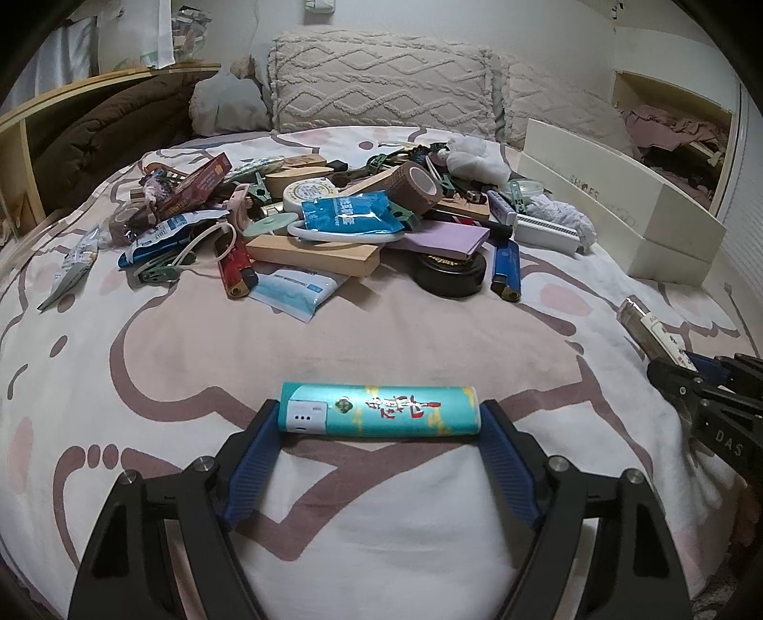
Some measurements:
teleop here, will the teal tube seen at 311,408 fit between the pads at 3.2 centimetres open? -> Yes
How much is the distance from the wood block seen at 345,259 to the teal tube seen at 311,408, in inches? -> 3.3 inches
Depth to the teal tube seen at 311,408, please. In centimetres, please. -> 10.3 centimetres
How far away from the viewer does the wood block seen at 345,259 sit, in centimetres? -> 15.5 centimetres
